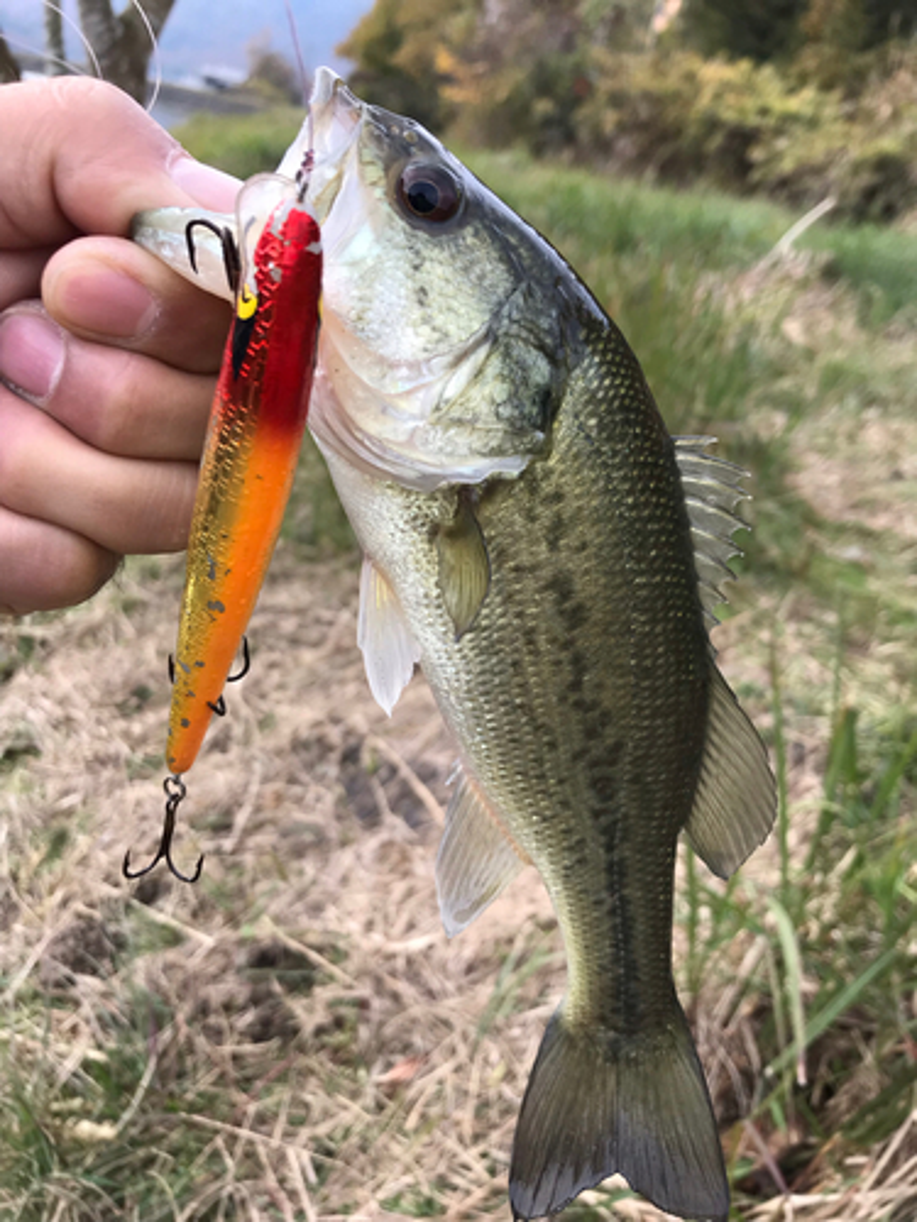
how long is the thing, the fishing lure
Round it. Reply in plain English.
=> Roughly 11 centimeters.
